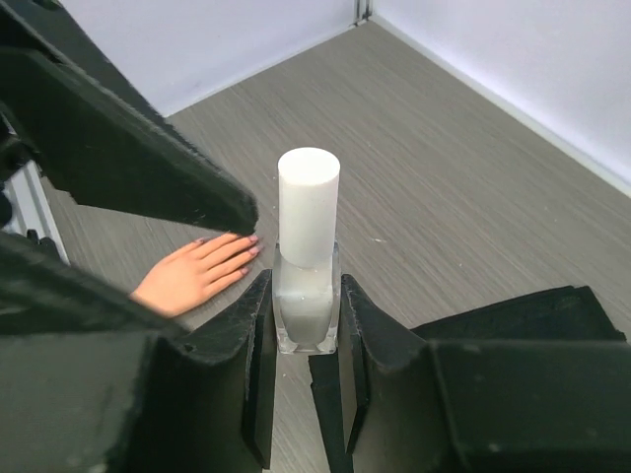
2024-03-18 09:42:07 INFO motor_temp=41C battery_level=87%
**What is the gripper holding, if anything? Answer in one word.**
Bottle

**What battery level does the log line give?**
87%

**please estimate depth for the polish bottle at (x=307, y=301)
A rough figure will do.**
0.12 metres

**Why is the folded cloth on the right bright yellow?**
The folded cloth on the right isn't yellow; it's black.

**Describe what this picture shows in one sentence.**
A dark gripper holds a small clear bottle with a white cap above a grey wood-look surface, where a model hand with painted nails and a folded black cloth lie between white walls.

